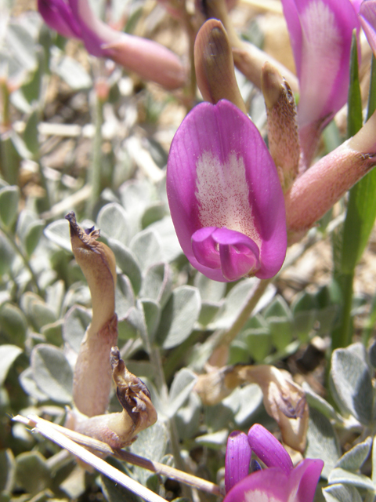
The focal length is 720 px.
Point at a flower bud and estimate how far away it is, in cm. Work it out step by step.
Location: (281, 125)
Edges: (267, 62), (289, 187)
Size in the image = √((289 − 267)² + (187 − 62)²) = 127 px
Actual size ≈ 1.1 cm
Distance from the camera = focal length × actual size ÷ size in the image = 720 × 1.1 ÷ 127 = 6.2 cm
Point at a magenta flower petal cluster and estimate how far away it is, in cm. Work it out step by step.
Location: (226, 195)
Edges: (204, 103), (245, 275)
Size in the image = √((245 − 204)² + (275 − 103)²) = 177 px
Actual size ≈ 1.4 cm
Distance from the camera = focal length × actual size ÷ size in the image = 720 × 1.4 ÷ 177 = 5.7 cm
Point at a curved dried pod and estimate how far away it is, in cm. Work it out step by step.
Location: (99, 325)
Edges: (93, 229), (96, 414)
Size in the image = √((96 − 93)² + (414 − 229)²) = 185 px
Actual size ≈ 1.7 cm
Distance from the camera = focal length × actual size ÷ size in the image = 720 × 1.7 ÷ 185 = 6.6 cm
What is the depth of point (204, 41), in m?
0.06
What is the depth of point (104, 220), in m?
0.08
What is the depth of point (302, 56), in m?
0.07
